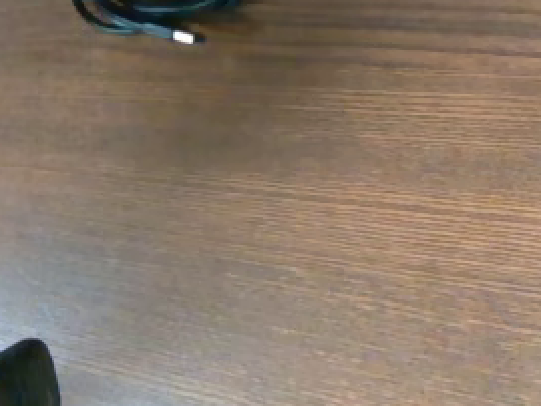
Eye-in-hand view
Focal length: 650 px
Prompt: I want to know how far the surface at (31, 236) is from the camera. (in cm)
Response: Roughly 39.5 cm.

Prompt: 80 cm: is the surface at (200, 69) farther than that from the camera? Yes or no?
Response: No.

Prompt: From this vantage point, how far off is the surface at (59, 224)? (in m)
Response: Roughly 0.387 m.

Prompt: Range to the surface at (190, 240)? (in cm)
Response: Roughly 34.8 cm.

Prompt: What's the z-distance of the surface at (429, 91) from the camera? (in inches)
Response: Roughly 11.7 in.

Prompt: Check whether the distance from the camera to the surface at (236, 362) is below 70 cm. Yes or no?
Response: Yes.

